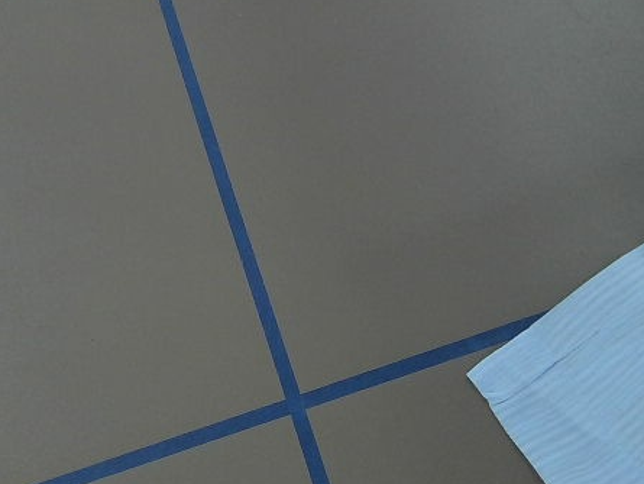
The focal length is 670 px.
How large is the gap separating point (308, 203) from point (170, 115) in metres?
0.127

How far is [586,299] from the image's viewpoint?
0.433 meters

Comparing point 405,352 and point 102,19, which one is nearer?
point 405,352

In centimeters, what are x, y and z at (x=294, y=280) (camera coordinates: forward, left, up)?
(44.9, 1.8, -2.6)

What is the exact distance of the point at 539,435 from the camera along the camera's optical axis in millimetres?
404

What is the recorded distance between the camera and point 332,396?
42.1 cm

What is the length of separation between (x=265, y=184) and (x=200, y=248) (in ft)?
0.211

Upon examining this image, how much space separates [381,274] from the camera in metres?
0.447

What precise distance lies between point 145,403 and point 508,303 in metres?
0.242

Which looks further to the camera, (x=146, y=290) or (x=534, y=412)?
(x=146, y=290)

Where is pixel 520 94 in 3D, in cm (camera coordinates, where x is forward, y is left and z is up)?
(48.8, -13.8, 10.2)

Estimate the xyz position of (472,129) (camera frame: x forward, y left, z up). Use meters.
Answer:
(0.481, -0.104, 0.077)

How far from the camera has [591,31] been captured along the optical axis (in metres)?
0.503

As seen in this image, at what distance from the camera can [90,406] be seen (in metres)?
0.426

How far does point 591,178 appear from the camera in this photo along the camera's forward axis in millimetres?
463

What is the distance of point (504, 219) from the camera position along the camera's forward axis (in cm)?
45.6

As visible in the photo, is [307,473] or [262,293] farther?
[262,293]

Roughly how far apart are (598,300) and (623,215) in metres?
0.062

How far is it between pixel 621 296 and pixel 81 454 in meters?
0.355

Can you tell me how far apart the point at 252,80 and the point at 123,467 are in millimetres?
288

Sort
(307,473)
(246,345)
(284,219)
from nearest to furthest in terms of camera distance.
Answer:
1. (307,473)
2. (246,345)
3. (284,219)

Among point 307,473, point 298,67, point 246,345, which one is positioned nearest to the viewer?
point 307,473

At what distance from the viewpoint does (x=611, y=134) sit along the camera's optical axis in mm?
474
